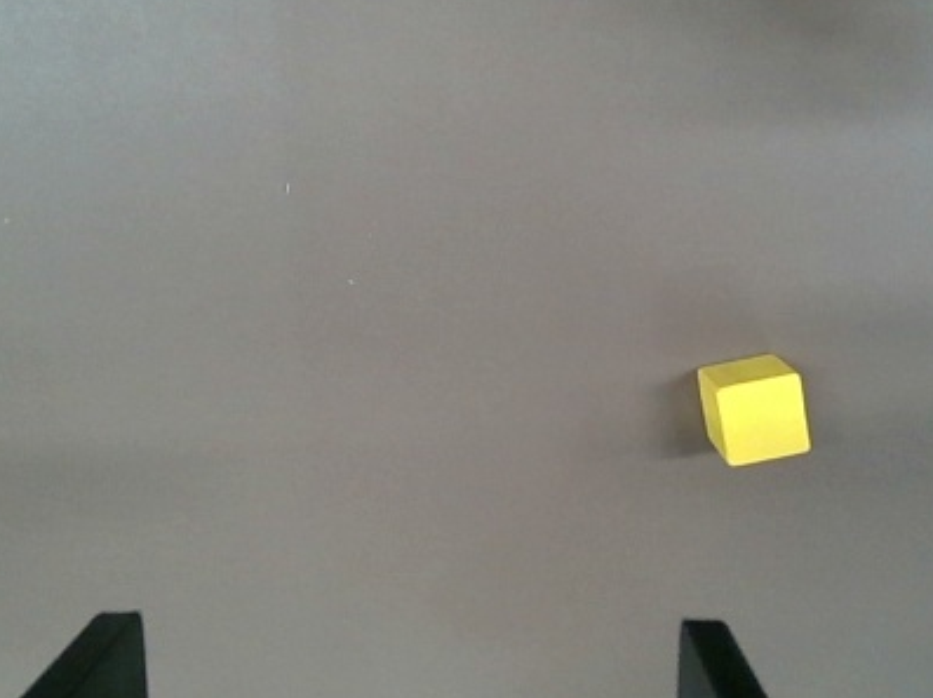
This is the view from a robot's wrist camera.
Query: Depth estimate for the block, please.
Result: Looks like 0.529 m.
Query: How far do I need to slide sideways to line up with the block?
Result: That's 0.174 m right.
